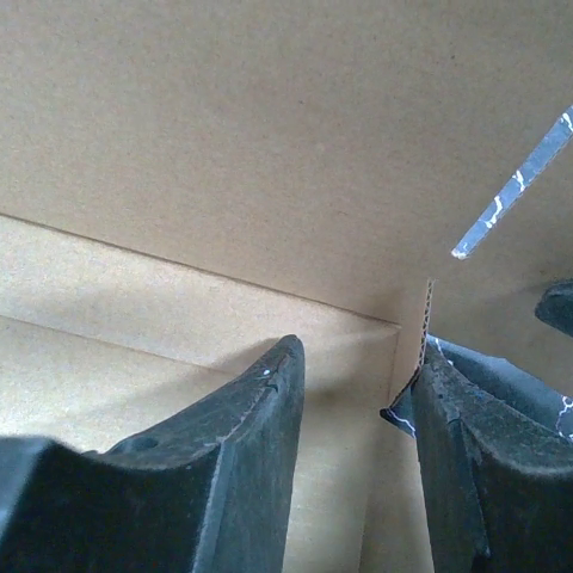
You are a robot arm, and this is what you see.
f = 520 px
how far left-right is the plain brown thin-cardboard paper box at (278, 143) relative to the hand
Approximately 1.5 cm left.
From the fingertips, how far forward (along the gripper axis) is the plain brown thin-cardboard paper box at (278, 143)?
About 1.0 cm along the axis.
